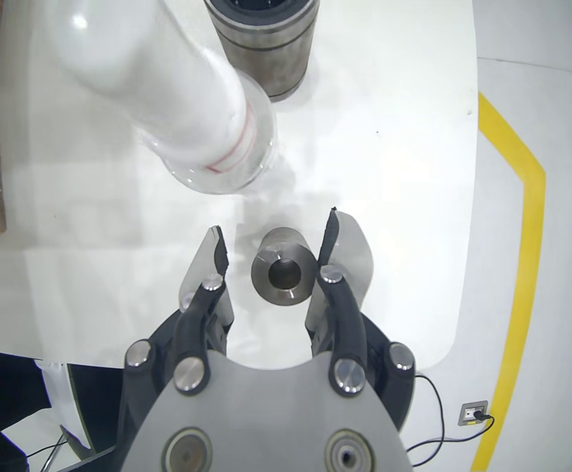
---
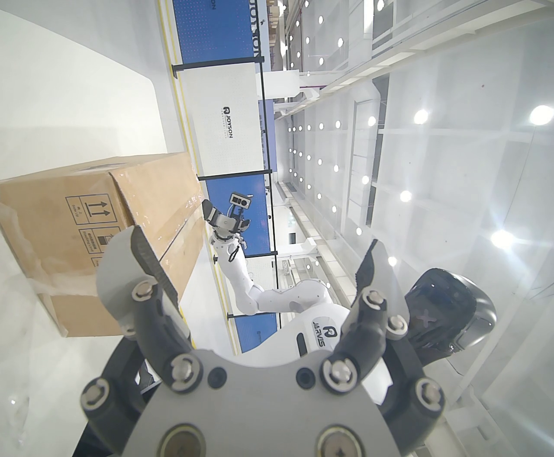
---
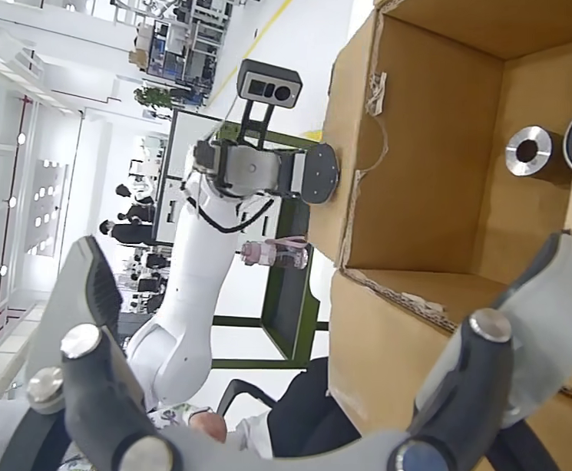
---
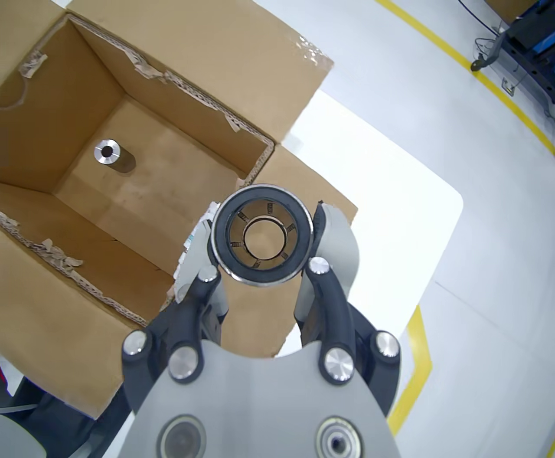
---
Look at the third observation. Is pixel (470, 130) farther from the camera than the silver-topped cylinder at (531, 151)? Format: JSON {"estimate": true}
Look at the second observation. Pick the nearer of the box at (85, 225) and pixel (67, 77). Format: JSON {"estimate": "box at (85, 225)"}
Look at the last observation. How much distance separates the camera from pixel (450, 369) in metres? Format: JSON {"estimate_m": 0.938}
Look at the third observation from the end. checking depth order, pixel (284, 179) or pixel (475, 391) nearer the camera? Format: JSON {"estimate": "pixel (475, 391)"}
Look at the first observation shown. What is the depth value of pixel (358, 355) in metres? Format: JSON {"estimate_m": 0.064}
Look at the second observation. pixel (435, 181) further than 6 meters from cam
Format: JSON {"estimate": false}
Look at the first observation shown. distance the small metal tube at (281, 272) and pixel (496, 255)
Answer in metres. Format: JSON {"estimate_m": 0.954}
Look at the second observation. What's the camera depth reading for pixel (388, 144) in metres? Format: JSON {"estimate_m": 4.541}
